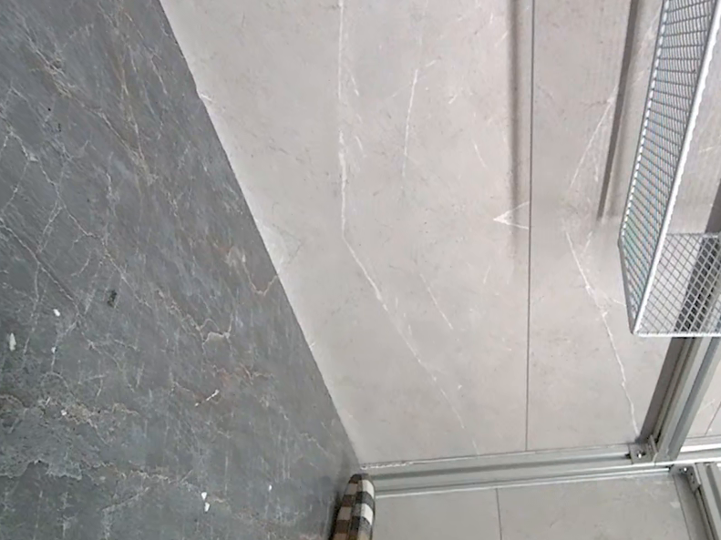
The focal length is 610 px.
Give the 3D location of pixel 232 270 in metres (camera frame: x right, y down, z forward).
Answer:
(-0.086, 0.002, 0.445)

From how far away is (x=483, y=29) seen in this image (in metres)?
0.42

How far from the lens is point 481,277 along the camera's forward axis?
23.12 inches

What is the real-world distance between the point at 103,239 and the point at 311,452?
34.0 centimetres

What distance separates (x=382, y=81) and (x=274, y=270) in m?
0.17

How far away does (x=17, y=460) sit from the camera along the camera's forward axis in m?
0.23

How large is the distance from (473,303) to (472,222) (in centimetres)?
10.6

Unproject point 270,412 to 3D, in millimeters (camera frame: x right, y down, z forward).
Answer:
(-68, 105, 484)

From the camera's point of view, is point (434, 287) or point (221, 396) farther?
point (434, 287)

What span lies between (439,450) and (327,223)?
432 millimetres

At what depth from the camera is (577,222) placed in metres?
0.53

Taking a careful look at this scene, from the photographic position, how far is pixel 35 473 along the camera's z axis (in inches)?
9.35

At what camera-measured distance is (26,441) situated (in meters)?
0.23

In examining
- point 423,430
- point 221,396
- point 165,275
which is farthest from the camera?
point 423,430

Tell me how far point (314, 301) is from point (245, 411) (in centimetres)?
19.7

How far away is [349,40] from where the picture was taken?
42.9 centimetres

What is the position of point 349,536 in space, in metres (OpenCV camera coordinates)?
(-0.009, 0.250, 0.598)

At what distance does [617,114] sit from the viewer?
45.5cm

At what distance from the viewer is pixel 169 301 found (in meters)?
0.35

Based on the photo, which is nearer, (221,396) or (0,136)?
(0,136)

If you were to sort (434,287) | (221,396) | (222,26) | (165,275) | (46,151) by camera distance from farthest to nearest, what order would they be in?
(434,287)
(222,26)
(221,396)
(165,275)
(46,151)

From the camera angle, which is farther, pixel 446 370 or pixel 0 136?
pixel 446 370

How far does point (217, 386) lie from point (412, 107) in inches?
9.10
